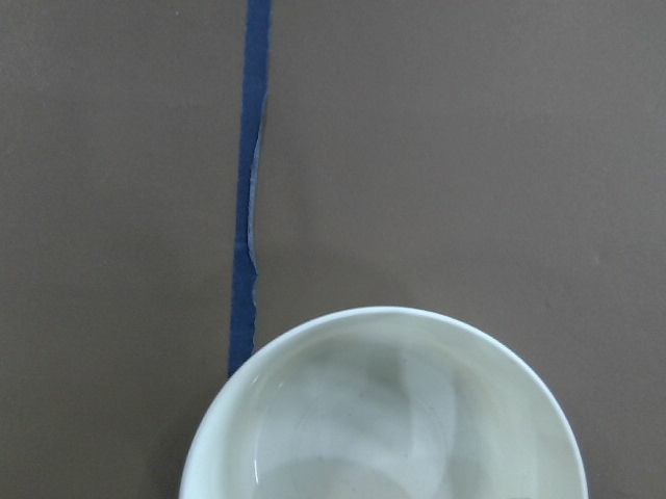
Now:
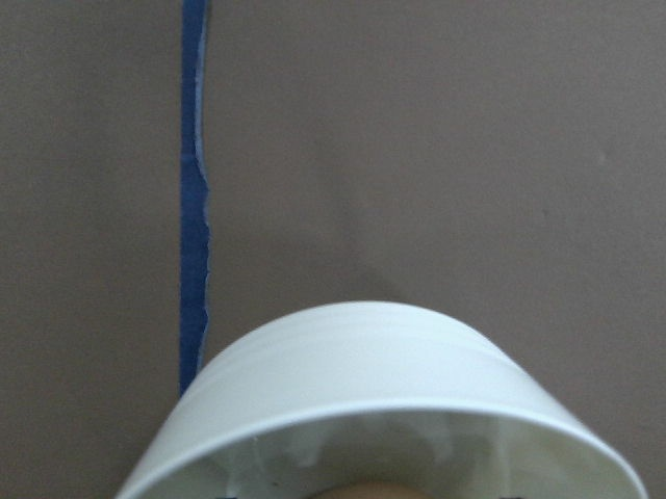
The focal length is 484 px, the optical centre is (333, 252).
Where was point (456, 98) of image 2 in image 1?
[473, 203]
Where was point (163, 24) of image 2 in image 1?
[224, 130]
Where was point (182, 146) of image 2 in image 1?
[236, 236]
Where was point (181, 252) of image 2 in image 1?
[231, 328]
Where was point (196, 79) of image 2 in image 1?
[250, 179]
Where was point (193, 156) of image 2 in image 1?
[245, 245]
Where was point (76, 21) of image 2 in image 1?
[148, 124]
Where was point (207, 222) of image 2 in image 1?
[255, 303]
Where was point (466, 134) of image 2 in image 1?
[481, 234]
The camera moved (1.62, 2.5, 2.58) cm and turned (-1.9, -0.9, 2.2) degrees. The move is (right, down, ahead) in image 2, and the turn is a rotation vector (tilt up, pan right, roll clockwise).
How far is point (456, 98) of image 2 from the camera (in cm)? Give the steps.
Same point in image 1: (473, 203)
Lens distortion: small
With the camera's turn undone = (473, 203) rotated by (1.9, 0.9, -2.2) degrees = (480, 181)
Disparity in y = 181 - 98 = 83 px
Pixels from centre = 181 - 252 = -71 px
Depth = (focal length · move down - pixels from centre · move ahead) / disparity = (484 · 2.5 - (-71) · 2.58) / 83 = (1210 - (-183.18)) / 83 = 1393.18 / 83 = 16.8 cm
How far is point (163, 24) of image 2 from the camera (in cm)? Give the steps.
Same point in image 1: (224, 130)
Lens distortion: small
With the camera's turn undone = (224, 130) rotated by (1.9, 0.9, -2.2) degrees = (226, 117)
Disparity in y = 117 - 24 = 93 px
Pixels from centre = 117 - 252 = -135 px
Depth = (focal length · move down - pixels from centre · move ahead) / disparity = (484 · 2.5 - (-135) · 2.58) / 93 = (1210 - (-348.3)) / 93 = 1558.3 / 93 = 16.8 cm
